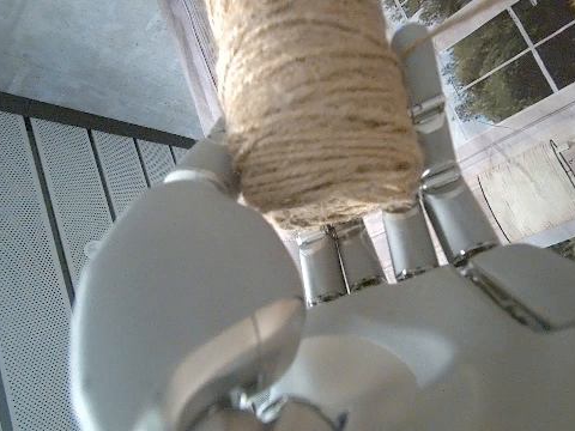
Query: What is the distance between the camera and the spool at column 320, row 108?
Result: 0.075 metres
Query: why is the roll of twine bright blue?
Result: It's tan, not blue
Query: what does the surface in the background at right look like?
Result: Pale wood planks with window pictures
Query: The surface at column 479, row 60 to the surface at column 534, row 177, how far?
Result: 0.197 metres
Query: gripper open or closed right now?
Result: Partly closed, around an object
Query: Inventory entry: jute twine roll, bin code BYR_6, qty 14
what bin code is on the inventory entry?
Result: The bin code is BYR_6.
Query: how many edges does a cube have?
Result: A cube has 12 edges.
